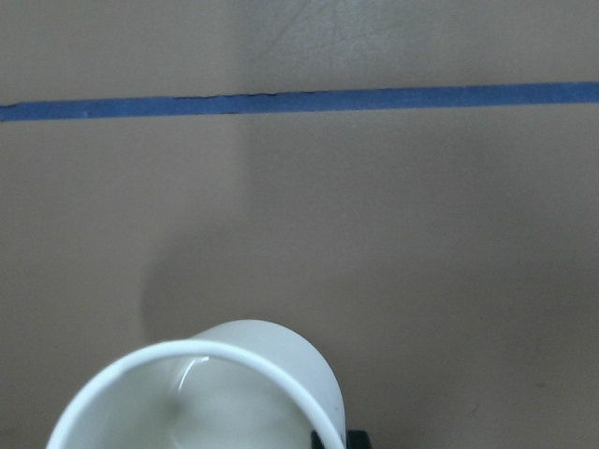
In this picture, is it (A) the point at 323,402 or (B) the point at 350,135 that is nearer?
(A) the point at 323,402

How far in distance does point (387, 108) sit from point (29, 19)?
7.71 inches

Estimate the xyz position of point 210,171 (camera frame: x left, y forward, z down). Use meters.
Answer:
(0.046, 0.220, -0.026)

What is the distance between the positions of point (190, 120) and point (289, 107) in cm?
5.1

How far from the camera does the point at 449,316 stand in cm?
20.8

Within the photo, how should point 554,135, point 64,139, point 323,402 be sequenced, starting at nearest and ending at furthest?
point 323,402
point 554,135
point 64,139

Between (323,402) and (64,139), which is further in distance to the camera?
(64,139)

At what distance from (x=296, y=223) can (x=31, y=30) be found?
0.576 feet

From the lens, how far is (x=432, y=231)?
21.0 cm

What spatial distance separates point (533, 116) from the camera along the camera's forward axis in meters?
0.206

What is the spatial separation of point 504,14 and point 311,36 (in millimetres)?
94

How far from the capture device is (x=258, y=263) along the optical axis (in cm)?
21.7

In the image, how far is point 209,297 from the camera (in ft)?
0.717

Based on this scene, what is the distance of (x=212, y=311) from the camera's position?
218mm

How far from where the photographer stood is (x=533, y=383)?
0.670 ft

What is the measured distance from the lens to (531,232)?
8.09 inches

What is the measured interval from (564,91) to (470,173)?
5.9 cm

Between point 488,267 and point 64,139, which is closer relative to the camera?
point 488,267

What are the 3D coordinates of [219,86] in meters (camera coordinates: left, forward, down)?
(0.041, 0.220, -0.070)

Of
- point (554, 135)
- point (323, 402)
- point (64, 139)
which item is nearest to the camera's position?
point (323, 402)

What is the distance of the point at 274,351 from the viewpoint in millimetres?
183

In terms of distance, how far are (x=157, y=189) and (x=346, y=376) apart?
0.134 meters

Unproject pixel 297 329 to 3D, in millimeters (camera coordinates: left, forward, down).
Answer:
(2, 215, 53)
